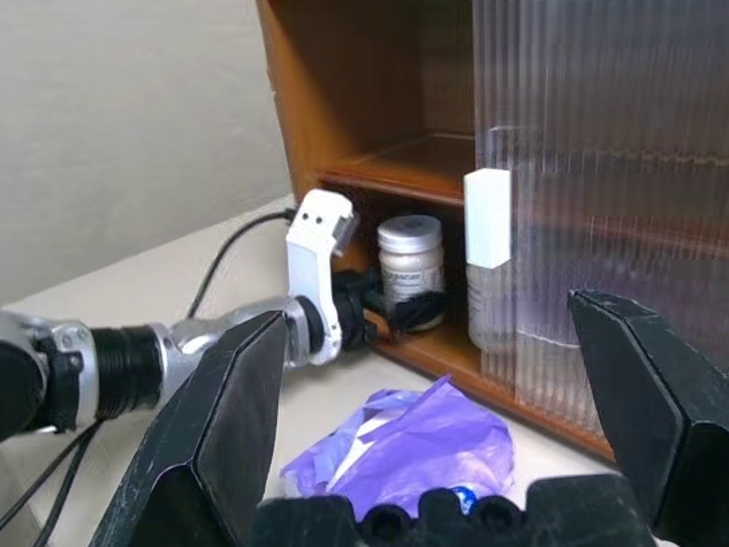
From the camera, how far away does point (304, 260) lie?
425 millimetres

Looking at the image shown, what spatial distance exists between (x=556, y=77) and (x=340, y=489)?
25.4 cm

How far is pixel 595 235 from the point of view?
304mm

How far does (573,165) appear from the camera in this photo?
0.974 ft

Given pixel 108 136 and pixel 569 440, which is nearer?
pixel 569 440

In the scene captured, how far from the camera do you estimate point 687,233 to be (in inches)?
10.61

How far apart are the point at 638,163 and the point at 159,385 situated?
0.989ft

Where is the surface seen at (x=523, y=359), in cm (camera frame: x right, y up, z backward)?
(11.4, -6.1, -37.8)

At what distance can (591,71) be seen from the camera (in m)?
0.271

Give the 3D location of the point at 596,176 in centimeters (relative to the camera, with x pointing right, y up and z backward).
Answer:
(12.7, 5.3, -29.0)

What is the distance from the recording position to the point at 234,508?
75mm

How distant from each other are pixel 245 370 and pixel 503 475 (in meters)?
0.291

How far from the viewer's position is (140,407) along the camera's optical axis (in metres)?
0.329

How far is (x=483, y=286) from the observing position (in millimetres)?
378

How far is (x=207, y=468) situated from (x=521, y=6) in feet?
0.952

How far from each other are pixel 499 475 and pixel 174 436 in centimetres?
30.2

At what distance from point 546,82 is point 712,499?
26.4 cm

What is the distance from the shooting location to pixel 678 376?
0.073 m

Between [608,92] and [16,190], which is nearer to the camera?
[608,92]

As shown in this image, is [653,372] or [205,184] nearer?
[653,372]

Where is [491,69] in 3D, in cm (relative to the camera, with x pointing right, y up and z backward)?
(7.4, 11.9, -30.8)

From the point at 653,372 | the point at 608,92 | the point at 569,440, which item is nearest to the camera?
the point at 653,372

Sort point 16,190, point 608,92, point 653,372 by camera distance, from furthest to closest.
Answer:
point 16,190 → point 608,92 → point 653,372
